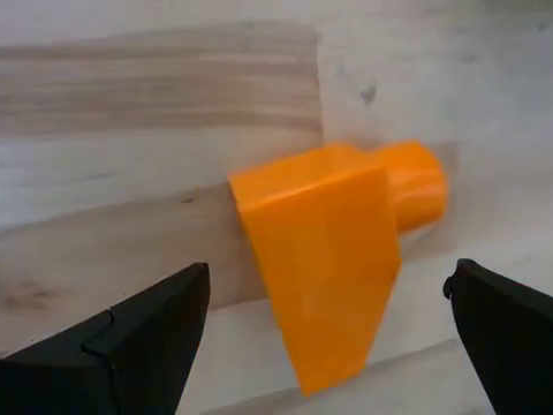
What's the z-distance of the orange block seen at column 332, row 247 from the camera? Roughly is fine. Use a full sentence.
The camera depth at the orange block seen at column 332, row 247 is 9 cm.
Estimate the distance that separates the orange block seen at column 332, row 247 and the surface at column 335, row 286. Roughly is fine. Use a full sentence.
The estimated distance from the surface at column 335, row 286 to the orange block seen at column 332, row 247 is 1 cm.
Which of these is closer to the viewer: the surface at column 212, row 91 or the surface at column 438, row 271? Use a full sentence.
The nearer to the camera, of the surface at column 212, row 91 and the surface at column 438, row 271, is the surface at column 212, row 91.
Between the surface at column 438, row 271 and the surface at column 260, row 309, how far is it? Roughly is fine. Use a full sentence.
The 3D distance between the surface at column 260, row 309 and the surface at column 438, row 271 comes to 7 cm.
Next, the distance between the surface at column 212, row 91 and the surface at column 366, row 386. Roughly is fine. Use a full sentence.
The surface at column 212, row 91 and the surface at column 366, row 386 are 13 cm apart.
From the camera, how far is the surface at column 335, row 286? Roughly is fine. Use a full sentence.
From the lens, the surface at column 335, row 286 is about 9 cm away.
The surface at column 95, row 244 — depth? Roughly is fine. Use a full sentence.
Measured from the camera, the surface at column 95, row 244 is 11 cm away.
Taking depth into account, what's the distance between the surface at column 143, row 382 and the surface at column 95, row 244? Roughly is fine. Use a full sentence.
The vector from the surface at column 143, row 382 to the surface at column 95, row 244 has a length of 5 cm.
